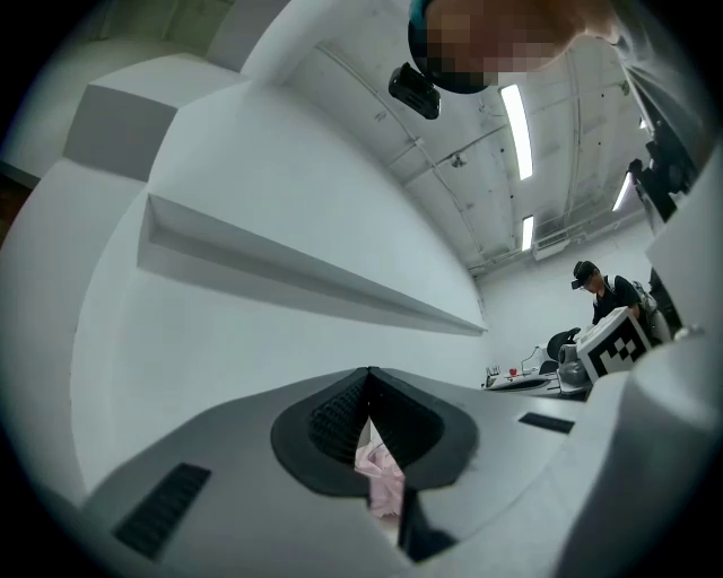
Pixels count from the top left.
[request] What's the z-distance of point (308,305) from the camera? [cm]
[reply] 68.1 centimetres
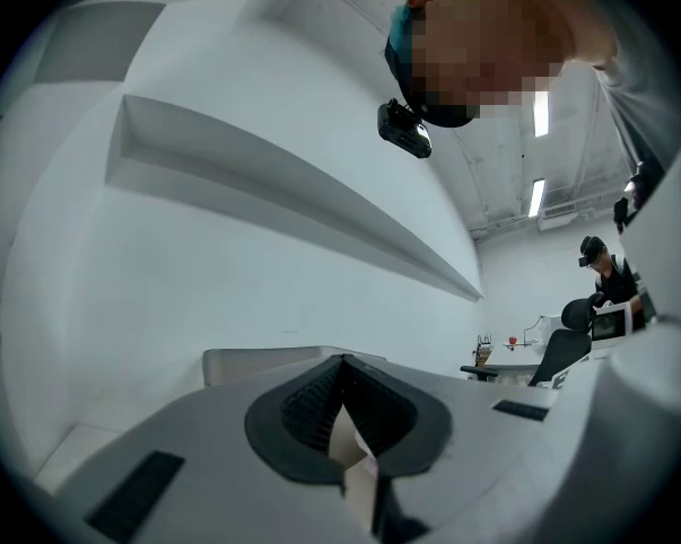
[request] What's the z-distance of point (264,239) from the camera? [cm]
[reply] 45.7 centimetres
